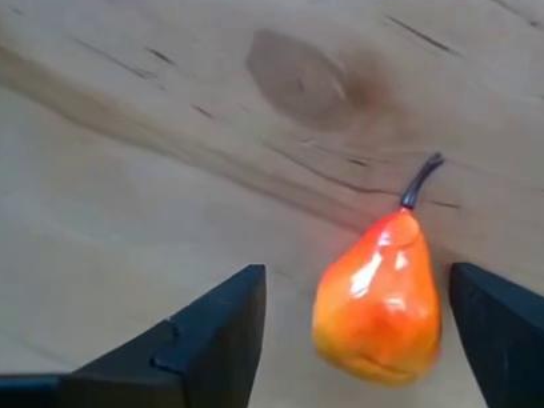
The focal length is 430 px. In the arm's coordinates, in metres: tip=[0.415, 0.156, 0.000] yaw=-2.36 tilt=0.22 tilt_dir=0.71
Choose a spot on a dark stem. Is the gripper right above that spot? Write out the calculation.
Dark stem: at (412, 194)
Spot straight below the gripper: (367, 278)
Error right in the picture ≈ 0.009 m
Error up in the picture ≈ 0.022 m
Picture right, in the arm's axes = (cos(yaw), sin(yaw)) = (cos(-2.36), sin(-2.36)) = (-0.710, -0.704)
Picture up, in the arm's axes = (-sin(yaw), cos(yaw)) = (0.704, -0.710)
Move = error right · picture right + error up · picture up = 0.009 · (-0.710, -0.704) + 0.022 · (0.704, -0.710) = (0.009, -0.022) m
Goal = tip + move = (0.415, 0.156) + (0.009, -0.022) = (0.424, 0.134) m
Distance to move = √(0.009² + (-0.022)²) = 0.024 m
Lined up (within 0.02 m)? 0.024 ≥ 0.02, so no
